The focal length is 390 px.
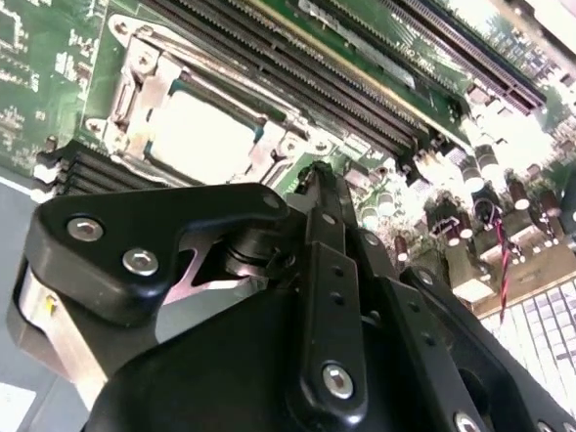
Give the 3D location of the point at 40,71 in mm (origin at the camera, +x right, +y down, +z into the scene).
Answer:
(-110, -64, 173)

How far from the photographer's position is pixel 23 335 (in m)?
0.084

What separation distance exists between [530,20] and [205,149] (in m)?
0.139

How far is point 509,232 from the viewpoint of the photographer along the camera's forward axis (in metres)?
0.189

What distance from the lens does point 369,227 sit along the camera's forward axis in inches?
8.45

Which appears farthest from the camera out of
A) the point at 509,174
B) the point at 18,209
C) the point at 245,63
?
the point at 18,209

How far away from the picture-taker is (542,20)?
0.223 ft

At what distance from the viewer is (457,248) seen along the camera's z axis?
211 millimetres

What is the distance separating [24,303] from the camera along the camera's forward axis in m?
0.080

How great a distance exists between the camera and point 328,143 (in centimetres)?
17.8

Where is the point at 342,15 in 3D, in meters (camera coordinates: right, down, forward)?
(0.019, -0.071, 0.136)

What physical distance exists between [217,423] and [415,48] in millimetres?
139

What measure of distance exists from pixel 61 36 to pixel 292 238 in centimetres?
13.2

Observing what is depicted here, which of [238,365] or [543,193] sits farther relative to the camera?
[543,193]

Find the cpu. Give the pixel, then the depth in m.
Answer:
[200,133], 0.175 m

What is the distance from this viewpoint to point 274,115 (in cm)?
16.9

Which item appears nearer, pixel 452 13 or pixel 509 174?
pixel 452 13

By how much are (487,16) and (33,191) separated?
225 millimetres
